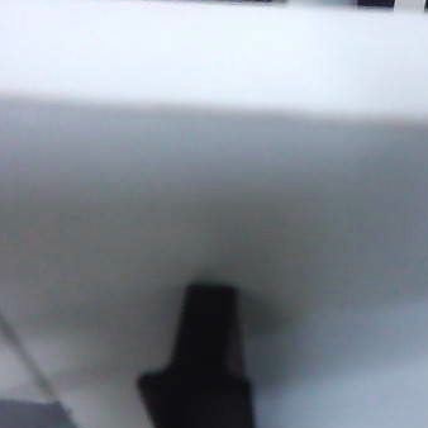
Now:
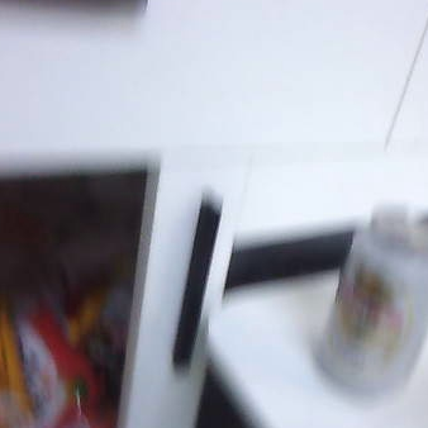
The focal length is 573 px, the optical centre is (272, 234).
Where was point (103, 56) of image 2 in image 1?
out of view
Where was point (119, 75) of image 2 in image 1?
out of view
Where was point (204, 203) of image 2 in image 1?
out of view
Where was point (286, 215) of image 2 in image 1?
out of view
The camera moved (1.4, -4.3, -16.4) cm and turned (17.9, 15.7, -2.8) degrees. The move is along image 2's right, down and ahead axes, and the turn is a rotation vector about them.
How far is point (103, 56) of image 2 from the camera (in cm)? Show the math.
Match in image 1: out of view, so can't triangulate
Estimated depth ≈ 30.6 cm
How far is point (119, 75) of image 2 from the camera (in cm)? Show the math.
Match in image 1: out of view, so can't triangulate
Estimated depth ≈ 31.6 cm
